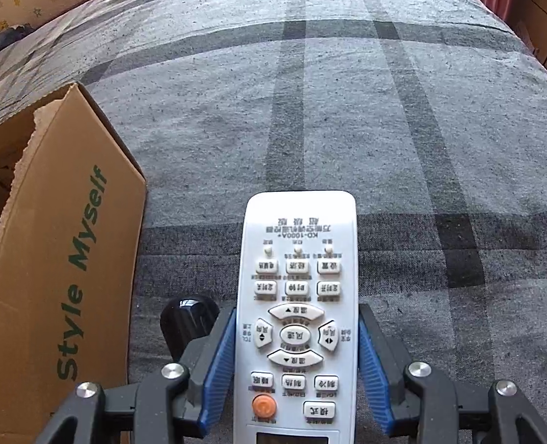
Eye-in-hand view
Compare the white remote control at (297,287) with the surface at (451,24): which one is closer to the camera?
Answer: The white remote control at (297,287)
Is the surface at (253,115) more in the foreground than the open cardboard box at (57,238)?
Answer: No
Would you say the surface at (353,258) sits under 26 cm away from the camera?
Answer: Yes
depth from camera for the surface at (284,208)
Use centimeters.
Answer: Roughly 12.3 cm
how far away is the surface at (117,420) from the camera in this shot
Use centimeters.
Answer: Roughly 6.2 cm
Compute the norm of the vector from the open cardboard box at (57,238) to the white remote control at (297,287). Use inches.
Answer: Roughly 4.9 in
